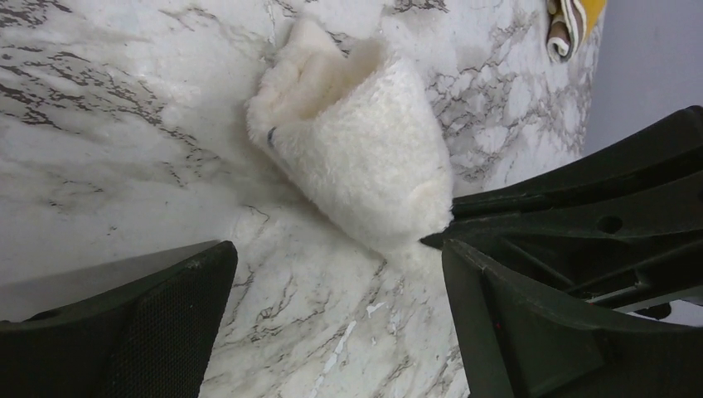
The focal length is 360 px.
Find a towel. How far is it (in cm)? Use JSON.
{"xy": [342, 124], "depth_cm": 12.1}
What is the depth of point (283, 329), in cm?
18.2
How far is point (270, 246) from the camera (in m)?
0.167
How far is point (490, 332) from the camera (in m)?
0.099
